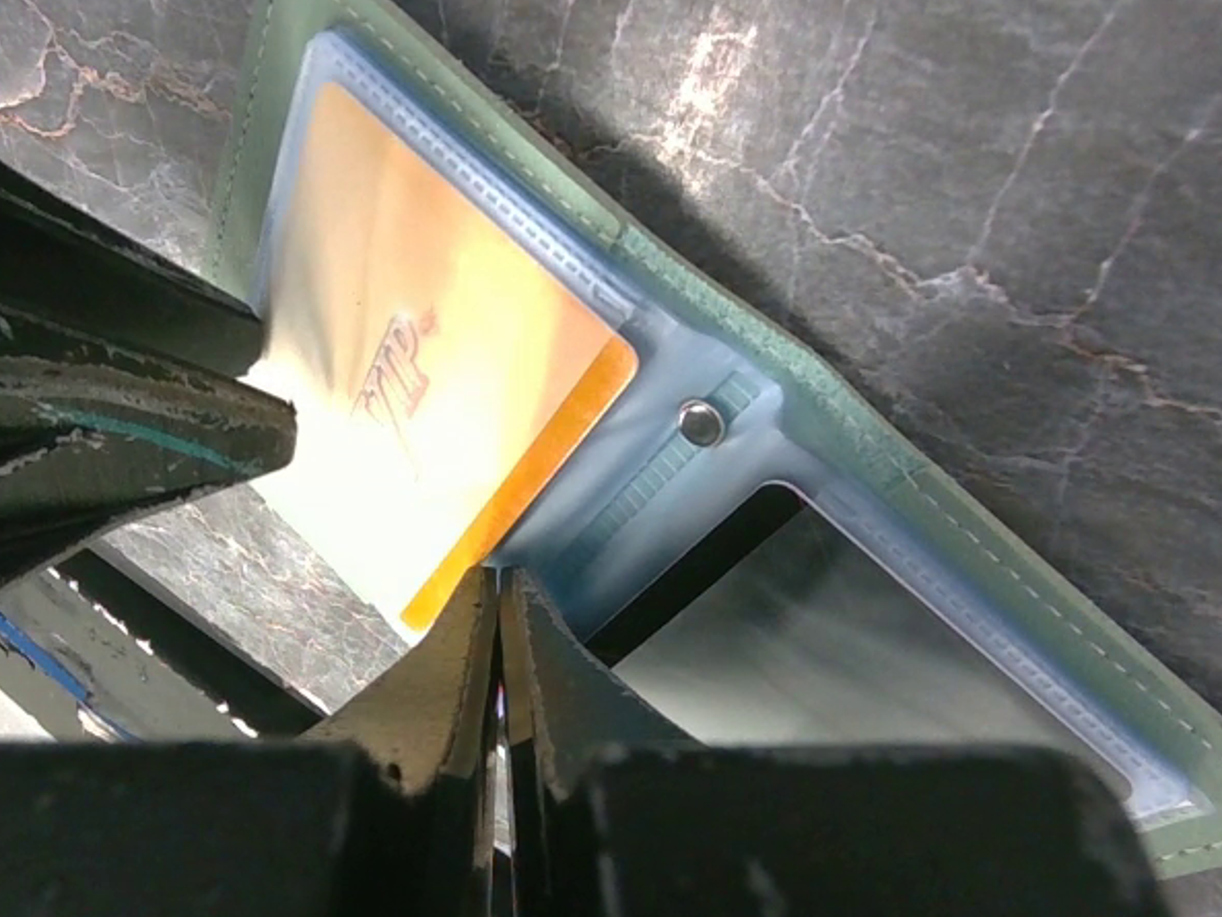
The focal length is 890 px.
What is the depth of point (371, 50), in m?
0.115
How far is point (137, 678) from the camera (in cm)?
28.3
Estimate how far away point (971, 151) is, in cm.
8.6
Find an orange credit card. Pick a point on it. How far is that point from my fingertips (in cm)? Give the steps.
Where the fingertips would meet: pixel (501, 584), depth ≈ 14.9 cm
Orange credit card: pixel (450, 369), depth ≈ 12.8 cm
Forward = object depth - fingertip depth = 12.8 - 14.9 = -2.1 cm
Right of the fingertips ≈ -0.7 cm
Down from the fingertips ≈ -3.3 cm
Distance = sqrt(forward^2 + right^2 + down^2) = sqrt((-2.1)^2 + (-0.7)^2 + (-3.3)^2) = 4.0 cm
